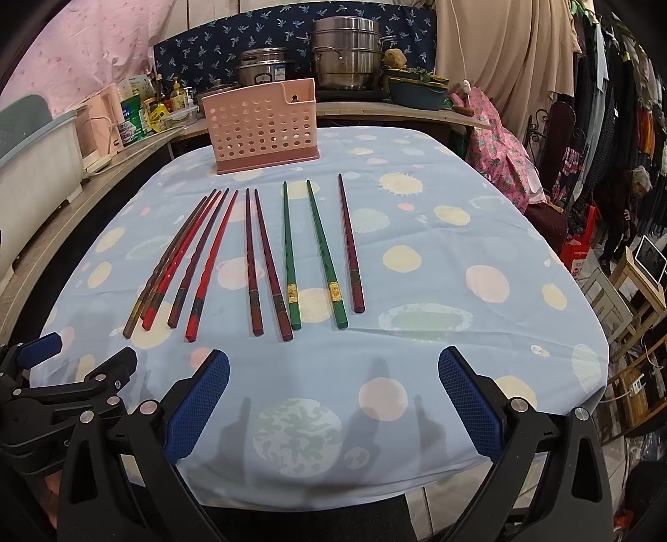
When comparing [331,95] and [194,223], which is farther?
[331,95]

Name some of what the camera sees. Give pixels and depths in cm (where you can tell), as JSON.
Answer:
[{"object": "pink perforated utensil holder", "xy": [264, 125], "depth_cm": 34.9}, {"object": "person", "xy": [625, 217]}]

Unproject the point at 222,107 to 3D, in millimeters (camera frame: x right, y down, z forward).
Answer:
(-179, -274, 314)

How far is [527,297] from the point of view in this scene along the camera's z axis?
0.19m

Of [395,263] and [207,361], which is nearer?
[207,361]

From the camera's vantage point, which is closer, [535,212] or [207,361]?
[207,361]

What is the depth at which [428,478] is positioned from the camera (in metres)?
0.11

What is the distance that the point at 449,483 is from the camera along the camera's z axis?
0.10 meters

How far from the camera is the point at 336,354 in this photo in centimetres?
16.6

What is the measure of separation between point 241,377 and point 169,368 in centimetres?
6.2

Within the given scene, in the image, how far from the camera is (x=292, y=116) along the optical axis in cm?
34.8

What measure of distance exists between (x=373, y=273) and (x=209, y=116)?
1.210 feet

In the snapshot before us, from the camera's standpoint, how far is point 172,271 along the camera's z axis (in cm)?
22.6

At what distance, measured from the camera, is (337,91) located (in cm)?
76.5

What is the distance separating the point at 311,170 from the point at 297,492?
389 mm

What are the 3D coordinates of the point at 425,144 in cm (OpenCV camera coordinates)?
(19.4, -29.4, 48.2)

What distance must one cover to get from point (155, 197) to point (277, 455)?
45.3 cm

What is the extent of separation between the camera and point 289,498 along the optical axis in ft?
0.33
